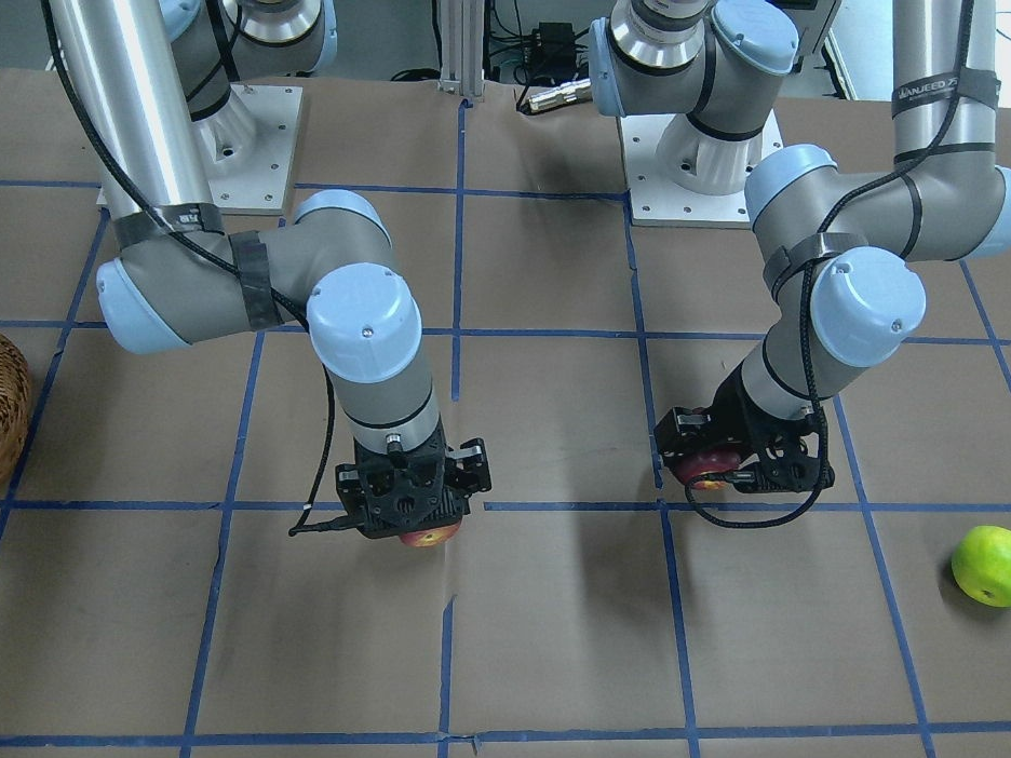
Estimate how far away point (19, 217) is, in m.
1.036
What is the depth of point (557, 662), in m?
0.772
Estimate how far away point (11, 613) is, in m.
0.771
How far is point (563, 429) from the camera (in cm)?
90.9
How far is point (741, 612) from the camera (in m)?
0.807
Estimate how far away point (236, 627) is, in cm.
77.5
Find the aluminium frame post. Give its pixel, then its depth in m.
(462, 22), 1.090 m
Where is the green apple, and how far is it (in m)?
(997, 566), 0.774 m
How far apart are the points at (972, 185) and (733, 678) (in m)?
0.511
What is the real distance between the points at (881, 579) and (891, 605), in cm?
2.9
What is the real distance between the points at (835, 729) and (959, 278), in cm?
65.2
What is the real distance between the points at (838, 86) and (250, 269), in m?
2.213
